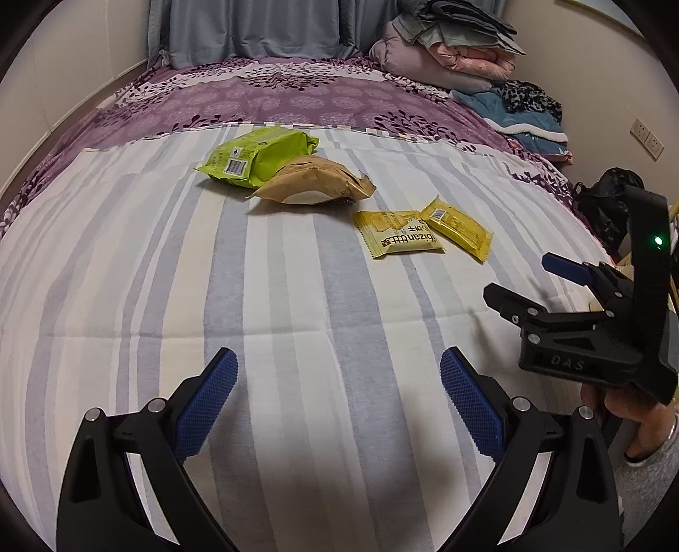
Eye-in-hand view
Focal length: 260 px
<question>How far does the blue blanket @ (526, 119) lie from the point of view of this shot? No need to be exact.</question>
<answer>The z-distance from the camera to the blue blanket @ (526, 119) is 738 mm.</answer>
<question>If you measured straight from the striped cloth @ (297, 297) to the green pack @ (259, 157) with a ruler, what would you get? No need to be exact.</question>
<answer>The striped cloth @ (297, 297) and the green pack @ (259, 157) are 155 mm apart.</answer>
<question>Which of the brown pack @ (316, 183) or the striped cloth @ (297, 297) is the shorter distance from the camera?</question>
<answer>Comparing how far the brown pack @ (316, 183) and the striped cloth @ (297, 297) are from the camera, the nearer is the striped cloth.</answer>
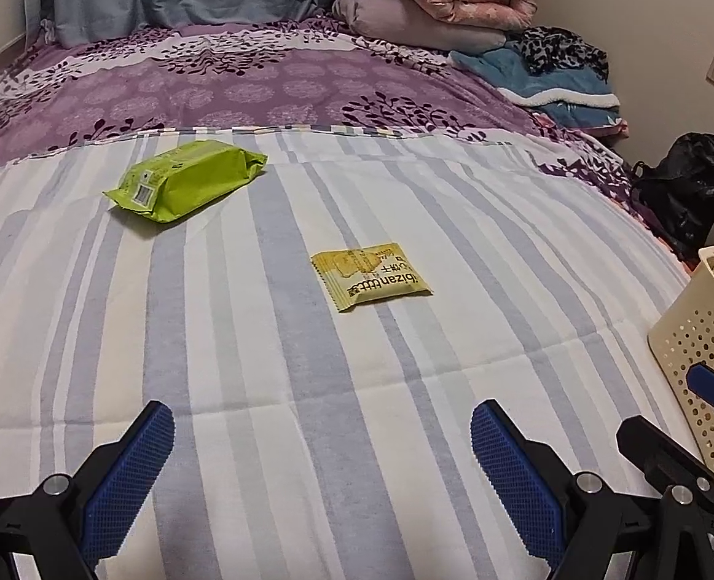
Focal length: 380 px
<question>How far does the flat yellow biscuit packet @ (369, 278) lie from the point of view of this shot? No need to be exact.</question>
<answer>The z-distance from the camera to the flat yellow biscuit packet @ (369, 278) is 254 mm.</answer>
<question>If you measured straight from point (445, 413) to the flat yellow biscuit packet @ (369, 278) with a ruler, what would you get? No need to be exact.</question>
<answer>Point (445, 413) and the flat yellow biscuit packet @ (369, 278) are 102 mm apart.</answer>
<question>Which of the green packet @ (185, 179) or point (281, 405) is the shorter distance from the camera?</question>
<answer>Comparing how far the green packet @ (185, 179) and point (281, 405) are from the camera, the nearer is point (281, 405).</answer>
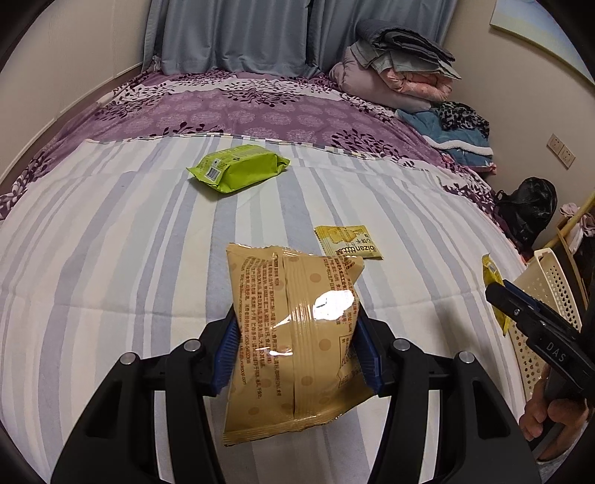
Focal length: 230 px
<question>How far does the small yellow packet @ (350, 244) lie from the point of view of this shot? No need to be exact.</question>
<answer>The z-distance from the camera to the small yellow packet @ (350, 244) is 251 mm.</answer>
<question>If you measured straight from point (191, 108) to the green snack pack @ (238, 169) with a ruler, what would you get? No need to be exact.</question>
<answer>Point (191, 108) and the green snack pack @ (238, 169) are 552 mm apart.</answer>
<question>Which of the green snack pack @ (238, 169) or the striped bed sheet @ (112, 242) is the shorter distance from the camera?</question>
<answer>Comparing how far the green snack pack @ (238, 169) and the striped bed sheet @ (112, 242) are from the camera, the nearer is the striped bed sheet.</answer>
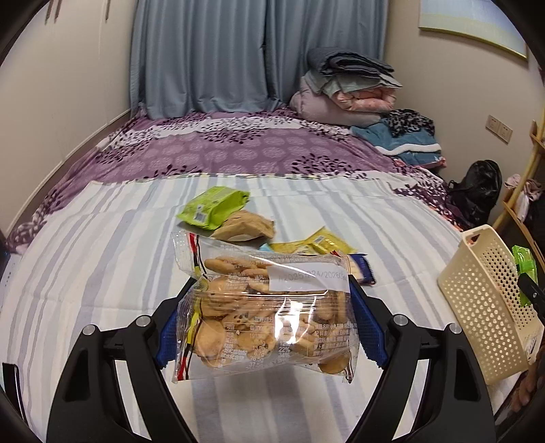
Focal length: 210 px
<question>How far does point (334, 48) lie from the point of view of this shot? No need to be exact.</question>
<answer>The z-distance from the camera to point (334, 48) is 956 mm.</answer>
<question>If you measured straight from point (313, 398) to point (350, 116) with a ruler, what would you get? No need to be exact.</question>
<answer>Point (313, 398) and point (350, 116) are 1382 mm apart.</answer>
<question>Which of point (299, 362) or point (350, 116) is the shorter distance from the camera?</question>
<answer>Comparing how far point (299, 362) and point (350, 116) are from the camera, the nearer is point (299, 362).</answer>
